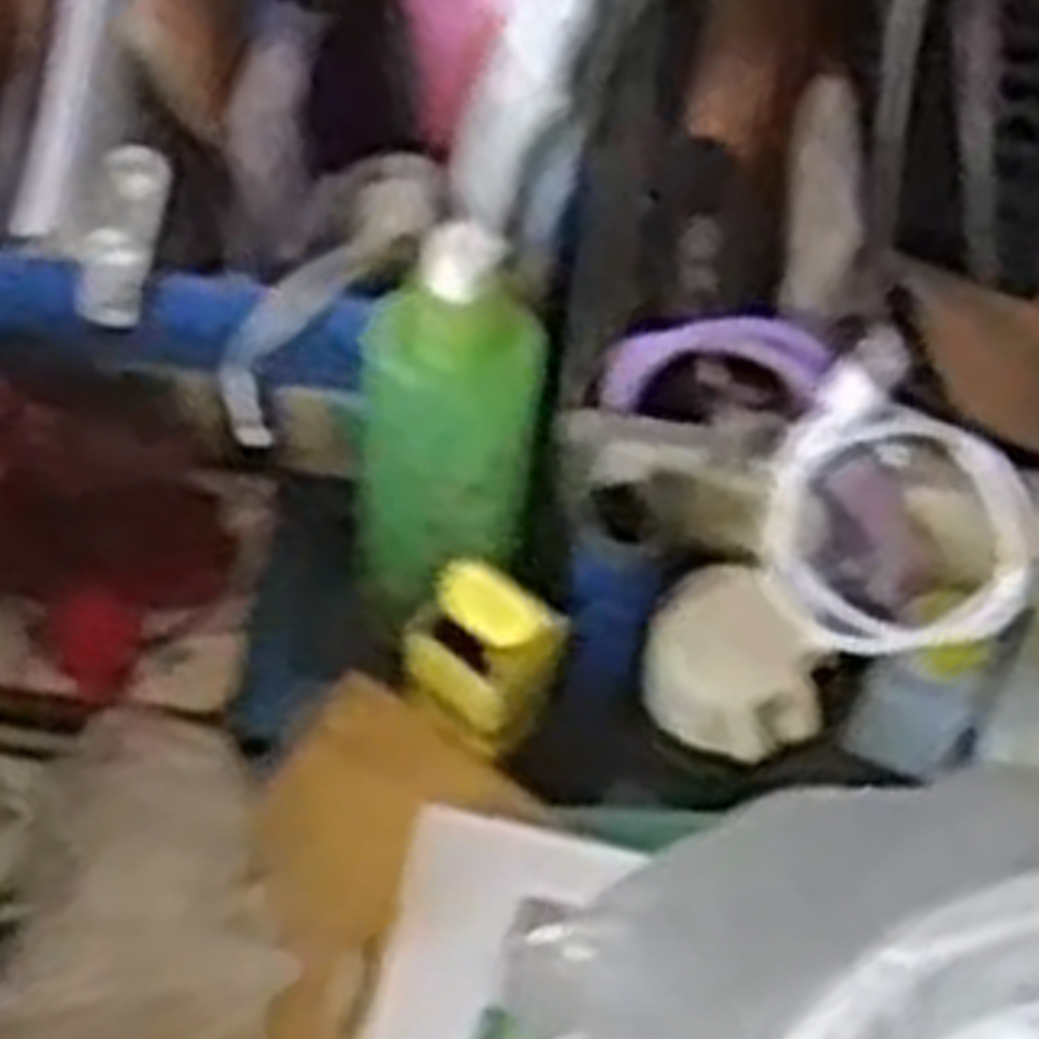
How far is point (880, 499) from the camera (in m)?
0.65
